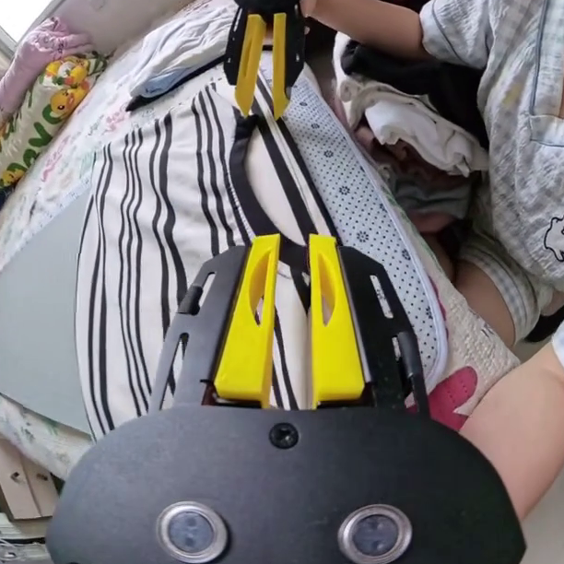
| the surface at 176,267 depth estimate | 38.2 cm |
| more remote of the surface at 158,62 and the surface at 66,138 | the surface at 66,138 |
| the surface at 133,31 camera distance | 127.9 cm |
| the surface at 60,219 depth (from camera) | 64.5 cm |
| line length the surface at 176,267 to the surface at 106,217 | 29.3 cm |
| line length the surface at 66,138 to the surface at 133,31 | 133.9 cm |
